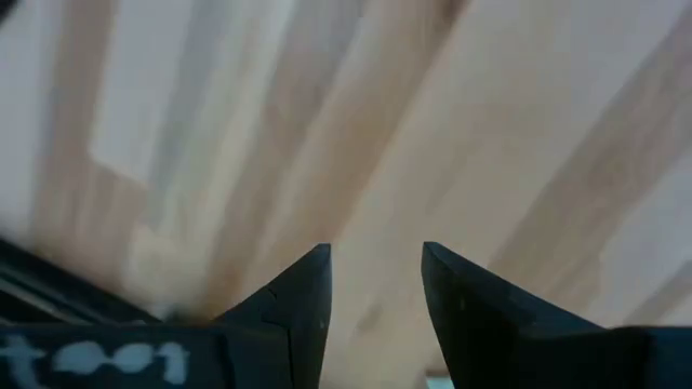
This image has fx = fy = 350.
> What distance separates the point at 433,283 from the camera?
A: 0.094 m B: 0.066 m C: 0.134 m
A
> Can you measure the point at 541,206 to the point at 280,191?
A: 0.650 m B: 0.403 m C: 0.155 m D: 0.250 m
C
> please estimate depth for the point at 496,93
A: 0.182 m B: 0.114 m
A
